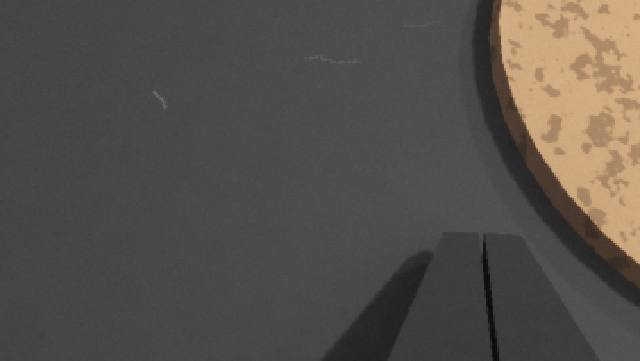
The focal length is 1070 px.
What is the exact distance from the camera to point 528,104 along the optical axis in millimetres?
151

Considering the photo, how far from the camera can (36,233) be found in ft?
0.418

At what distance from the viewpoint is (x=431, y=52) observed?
0.517 ft

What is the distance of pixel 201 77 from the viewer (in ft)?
0.475

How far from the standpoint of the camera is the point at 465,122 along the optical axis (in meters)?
0.152

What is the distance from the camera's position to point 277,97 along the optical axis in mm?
146
